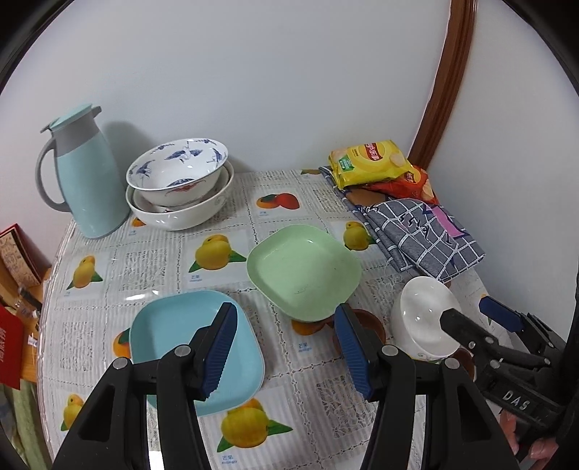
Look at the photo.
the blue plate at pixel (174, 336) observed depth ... 22.7cm.
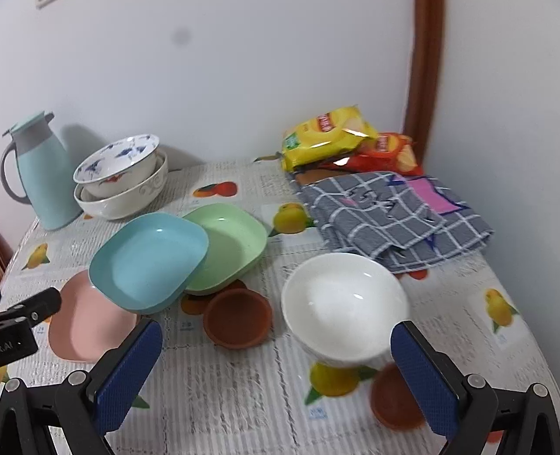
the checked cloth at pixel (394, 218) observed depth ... 36.9cm.
